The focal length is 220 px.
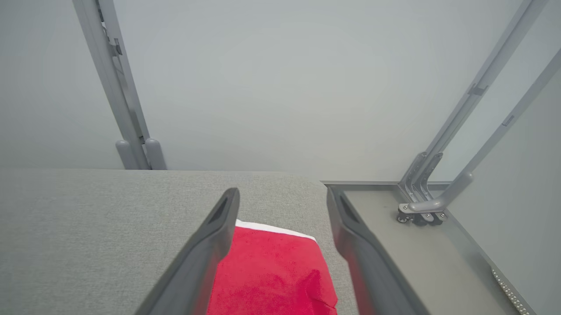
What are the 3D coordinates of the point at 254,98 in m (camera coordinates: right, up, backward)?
(-0.067, 0.159, -0.599)

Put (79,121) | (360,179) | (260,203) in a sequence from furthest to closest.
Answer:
(360,179) → (79,121) → (260,203)

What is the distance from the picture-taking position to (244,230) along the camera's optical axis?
253 millimetres

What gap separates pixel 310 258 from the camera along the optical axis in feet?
0.78

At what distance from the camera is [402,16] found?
1.672 feet

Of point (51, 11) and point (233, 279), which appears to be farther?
point (51, 11)

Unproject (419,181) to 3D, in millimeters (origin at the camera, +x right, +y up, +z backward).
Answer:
(558, -100, -855)

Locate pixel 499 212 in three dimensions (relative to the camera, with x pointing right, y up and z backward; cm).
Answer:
(60.9, -15.6, -57.3)

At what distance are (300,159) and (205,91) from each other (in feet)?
1.23

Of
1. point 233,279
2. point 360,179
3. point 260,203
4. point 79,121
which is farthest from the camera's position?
point 360,179

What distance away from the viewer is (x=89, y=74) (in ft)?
1.63

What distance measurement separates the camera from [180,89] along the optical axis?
562 mm

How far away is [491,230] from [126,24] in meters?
1.07

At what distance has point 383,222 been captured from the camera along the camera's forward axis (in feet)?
2.66

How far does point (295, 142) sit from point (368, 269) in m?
0.65

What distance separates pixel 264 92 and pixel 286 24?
17.3cm

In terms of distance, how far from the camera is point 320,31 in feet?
1.68

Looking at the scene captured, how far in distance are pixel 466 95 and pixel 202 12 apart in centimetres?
78.1

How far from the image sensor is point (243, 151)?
0.71 m

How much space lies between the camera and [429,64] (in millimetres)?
588

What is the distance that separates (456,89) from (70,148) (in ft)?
3.79

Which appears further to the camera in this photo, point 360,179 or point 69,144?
point 360,179

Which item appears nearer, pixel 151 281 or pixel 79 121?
pixel 151 281
